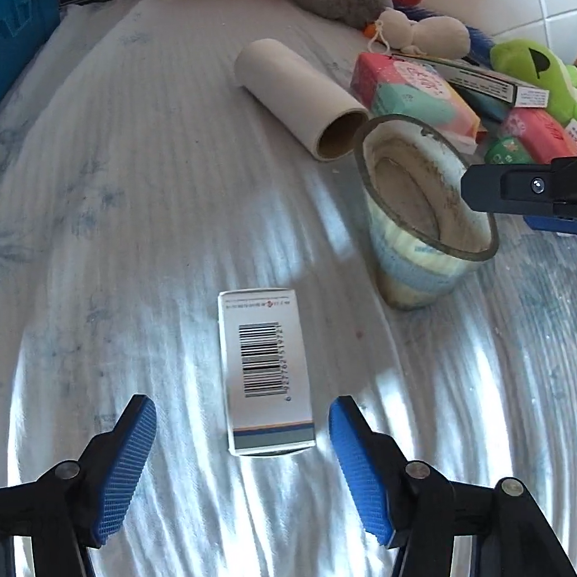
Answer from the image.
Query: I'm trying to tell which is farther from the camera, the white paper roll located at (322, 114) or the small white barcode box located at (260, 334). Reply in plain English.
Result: In this photo, of the white paper roll located at (322, 114) and the small white barcode box located at (260, 334), the more distant one is the white paper roll.
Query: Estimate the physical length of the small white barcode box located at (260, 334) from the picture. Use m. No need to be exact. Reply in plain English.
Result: In real life, the small white barcode box located at (260, 334) is about 0.06 metres long.
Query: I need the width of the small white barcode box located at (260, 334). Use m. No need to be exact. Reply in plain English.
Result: The small white barcode box located at (260, 334) is roughly 0.03 metres across.
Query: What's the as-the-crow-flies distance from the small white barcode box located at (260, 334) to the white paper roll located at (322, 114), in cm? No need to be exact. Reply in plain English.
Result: The segment joining the small white barcode box located at (260, 334) and the white paper roll located at (322, 114) has a length of 13 centimetres.
